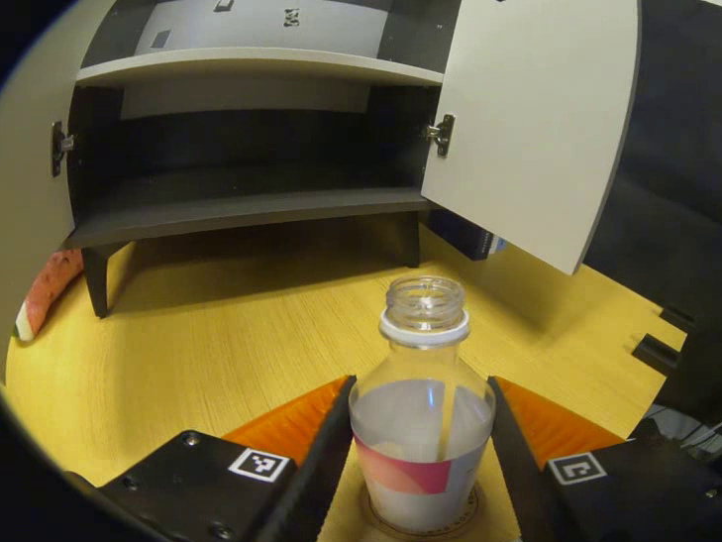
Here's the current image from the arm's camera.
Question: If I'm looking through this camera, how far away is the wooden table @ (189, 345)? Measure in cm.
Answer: approximately 28.6 cm

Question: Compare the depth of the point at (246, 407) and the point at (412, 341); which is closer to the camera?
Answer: the point at (412, 341)

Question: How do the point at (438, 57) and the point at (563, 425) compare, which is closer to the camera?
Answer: the point at (563, 425)

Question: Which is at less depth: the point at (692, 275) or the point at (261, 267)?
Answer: the point at (261, 267)

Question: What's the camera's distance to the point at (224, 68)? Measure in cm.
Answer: approximately 28.5 cm

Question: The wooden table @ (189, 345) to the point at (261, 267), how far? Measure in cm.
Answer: approximately 16.7 cm

